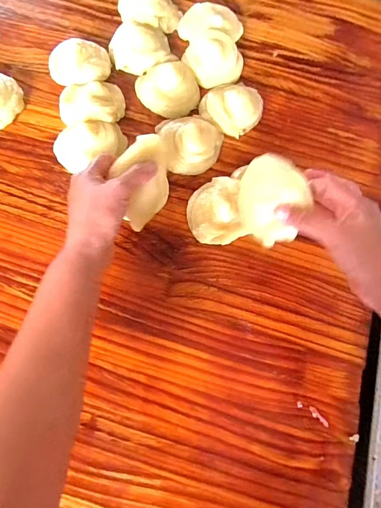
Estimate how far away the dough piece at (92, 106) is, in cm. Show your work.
Edge pixels: (58, 106), (125, 101)
True size ≈ 8.7 cm
Size in the image = √((125 − 58)² + (106 − 101)²) = 67 px
Focal length ≈ 350 px
Depth = focal length × true size ÷ size in the image = 350 × 8.7 ÷ 67 = 45.4 cm
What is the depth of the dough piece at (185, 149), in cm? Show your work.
Edge pixels: (158, 136), (224, 136)
True size ≈ 8.4 cm
Size in the image = 224 − 158 = 66 px
Depth = focal length × true size ÷ size in the image = 350 × 8.4 ÷ 66 = 44.5 cm
